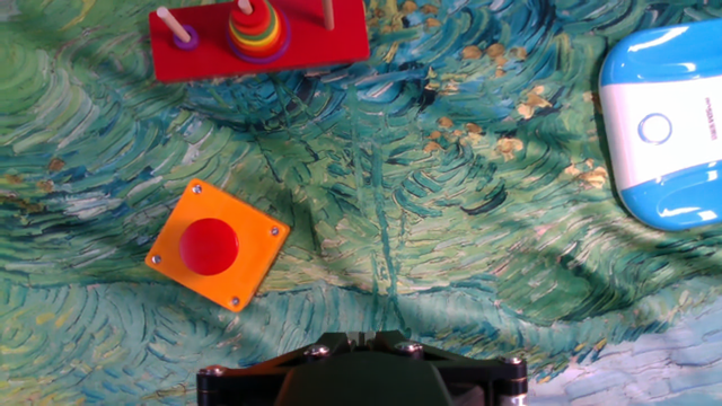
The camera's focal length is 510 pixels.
The point at x=265, y=324 sits 434 millimeters from the camera.
The depth of the point at x=660, y=284 is 445 millimeters.
In this image, the depth of the point at x=114, y=23 is roughly 436 millimeters.
The point at x=185, y=25 is at a depth of 429 millimeters.
The distance of the point at x=265, y=324 from the point at x=257, y=201 is about 105 millimeters.
The point at x=257, y=201 has a depth from the camera of 439 millimeters.
